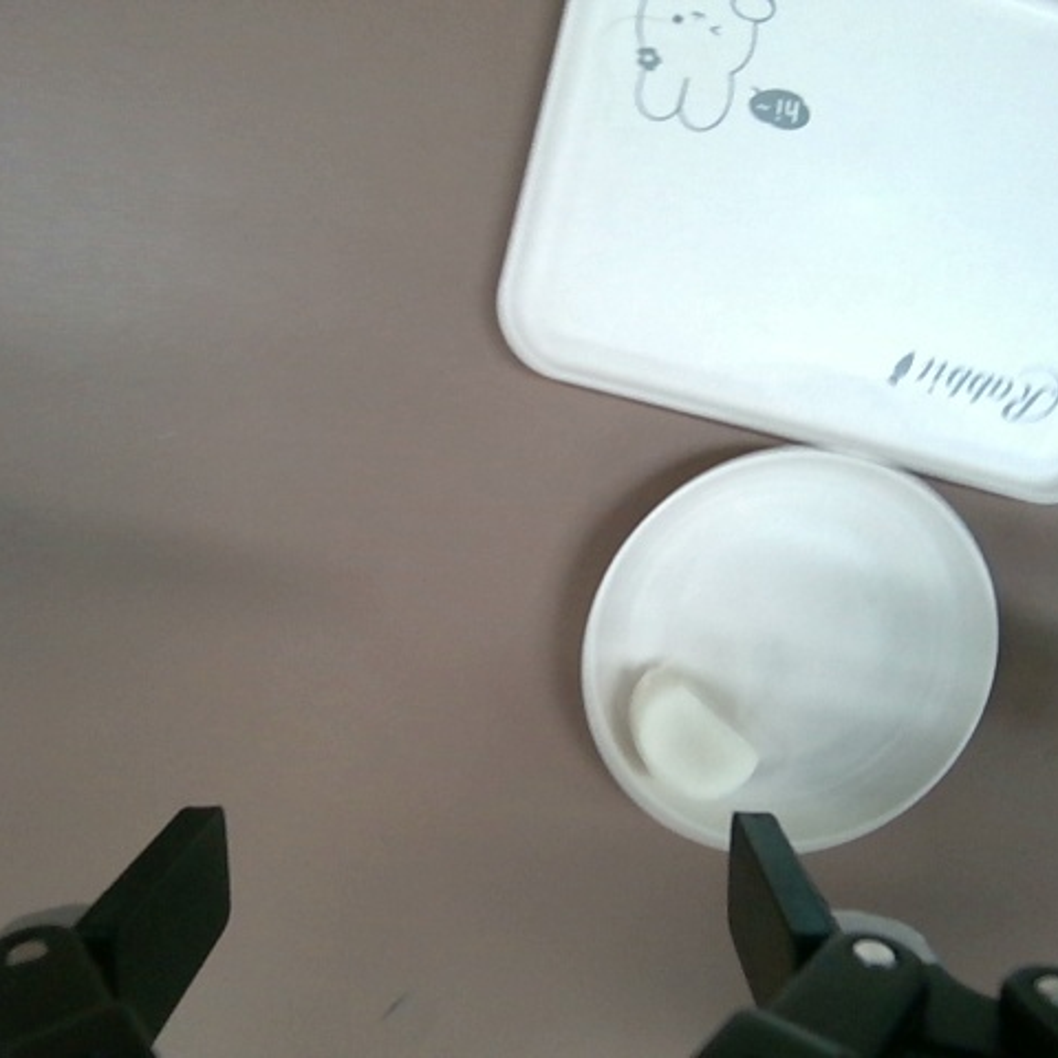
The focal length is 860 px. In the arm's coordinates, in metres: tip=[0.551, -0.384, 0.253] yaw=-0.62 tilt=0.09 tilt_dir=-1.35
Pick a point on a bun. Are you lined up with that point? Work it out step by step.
Bun: pixel (695, 739)
Spot straight below the gripper: (476, 591)
Gap right in the image ~ 0.106 m
Gap up in the image ~ -0.077 m
Image right, in the arm's axes = (cos(yaw), sin(yaw)) = (cos(-0.62), sin(-0.62)) = (0.814, -0.581)
Image up, in the arm's axes = (-sin(yaw), cos(yaw)) = (0.581, 0.814)
Move = gap right * image right + gap up * image up = 0.106 * (0.814, -0.581) + (-0.077) * (0.581, 0.814) = (0.042, -0.124) m
Goal = tip + move = (0.551, -0.384) + (0.042, -0.124) = (0.593, -0.508) m
Length of the move = sqrt(0.042**2 + (-0.124)**2) = 0.131 m
Lined up (within 0.02 m)? 0.131 >= 0.02, so no
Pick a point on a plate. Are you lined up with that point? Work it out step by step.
Plate: pixel (810, 594)
Spot straight below the gripper: (476, 591)
Gap right in the image ~ 0.165 m
Gap up in the image ~ -0.006 m
Image right, in the arm's axes = (cos(yaw), sin(yaw)) = (cos(-0.62), sin(-0.62)) = (0.814, -0.581)
Image up, in the arm's axes = (-sin(yaw), cos(yaw)) = (0.581, 0.814)
Move = gap right * image right + gap up * image up = 0.165 * (0.814, -0.581) + (-0.006) * (0.581, 0.814) = (0.131, -0.101) m
Goal = tip + move = (0.551, -0.384) + (0.131, -0.101) = (0.682, -0.485) m
Length of the move = sqrt(0.131**2 + (-0.101)**2) = 0.165 m
Lined up (within 0.02 m)? 0.165 >= 0.02, so no
